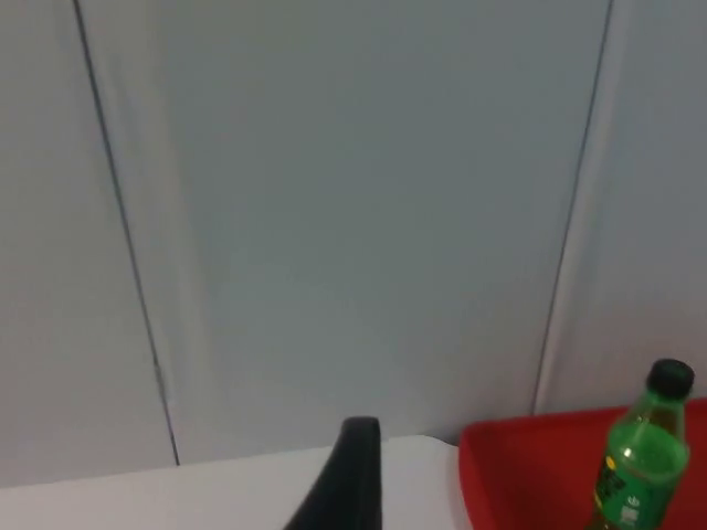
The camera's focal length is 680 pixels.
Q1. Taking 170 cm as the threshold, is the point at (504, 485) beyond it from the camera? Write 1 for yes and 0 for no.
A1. 0

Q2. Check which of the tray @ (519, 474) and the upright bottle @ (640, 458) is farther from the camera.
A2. the tray

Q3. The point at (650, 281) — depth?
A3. ~68.8 cm

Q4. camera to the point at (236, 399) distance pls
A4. ~68.5 cm

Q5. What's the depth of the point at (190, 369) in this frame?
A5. ~65.1 cm

